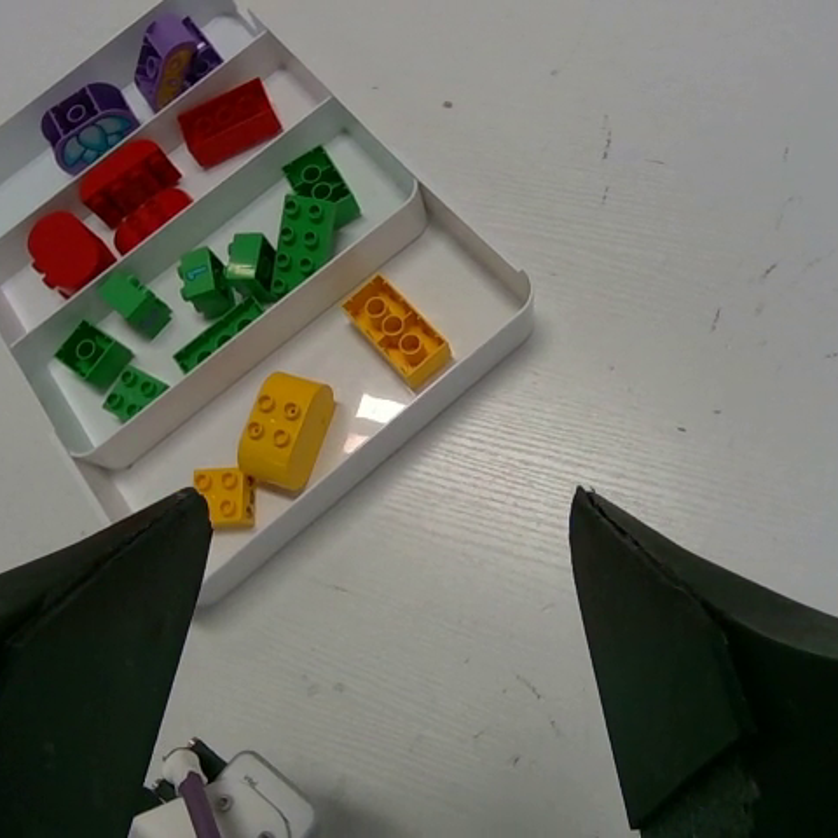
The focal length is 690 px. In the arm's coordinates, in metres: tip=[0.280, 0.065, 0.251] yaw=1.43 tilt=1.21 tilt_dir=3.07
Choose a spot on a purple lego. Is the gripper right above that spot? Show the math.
Purple lego: pixel (89, 123)
Spot straight below the gripper: (483, 594)
Offset right in the picture ≈ -0.252 m
Offset up in the picture ≈ 0.307 m
Picture right, in the arm's axes = (cos(yaw), sin(yaw)) = (cos(1.43), sin(1.43)) = (0.140, 0.990)
Picture up, in the arm's axes = (-sin(yaw), cos(yaw)) = (-0.990, 0.140)
Move = offset right × picture right + offset up × picture up = -0.252 × (0.140, 0.990) + 0.307 × (-0.990, 0.140) = (-0.339, -0.207) m
Target = tip + move = (0.280, 0.065) + (-0.339, -0.207) = (-0.059, -0.142) m
Length of the move = √((-0.339)² + (-0.207)²) = 0.397 m
Lined up (within 0.02 m)? 0.397 ≥ 0.02, so no
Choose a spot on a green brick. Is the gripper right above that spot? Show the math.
Green brick: pixel (89, 353)
Spot straight below the gripper: (483, 594)
Offset right in the picture ≈ -0.249 m
Offset up in the picture ≈ 0.153 m
Picture right, in the arm's axes = (cos(yaw), sin(yaw)) = (cos(1.43), sin(1.43)) = (0.140, 0.990)
Picture up, in the arm's axes = (-sin(yaw), cos(yaw)) = (-0.990, 0.140)
Move = offset right × picture right + offset up × picture up = -0.249 × (0.140, 0.990) + 0.153 × (-0.990, 0.140) = (-0.186, -0.225) m
Target = tip + move = (0.280, 0.065) + (-0.186, -0.225) = (0.094, -0.160) m
Length of the move = √((-0.186)² + (-0.225)²) = 0.292 m
Lined up (within 0.02 m)? 0.292 ≥ 0.02, so no
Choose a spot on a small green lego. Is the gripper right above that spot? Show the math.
Small green lego: pixel (135, 388)
Spot straight below the gripper: (483, 594)
Offset right in the picture ≈ -0.208 m
Offset up in the picture ≈ 0.123 m
Picture right, in the arm's axes = (cos(yaw), sin(yaw)) = (cos(1.43), sin(1.43)) = (0.140, 0.990)
Picture up, in the arm's axes = (-sin(yaw), cos(yaw)) = (-0.990, 0.140)
Move = offset right × picture right + offset up × picture up = -0.208 × (0.140, 0.990) + 0.123 × (-0.990, 0.140) = (-0.151, -0.189) m
Target = tip + move = (0.280, 0.065) + (-0.151, -0.189) = (0.129, -0.124) m
Length of the move = √((-0.151)² + (-0.189)²) = 0.242 m
Lined up (within 0.02 m)? 0.242 ≥ 0.02, so no
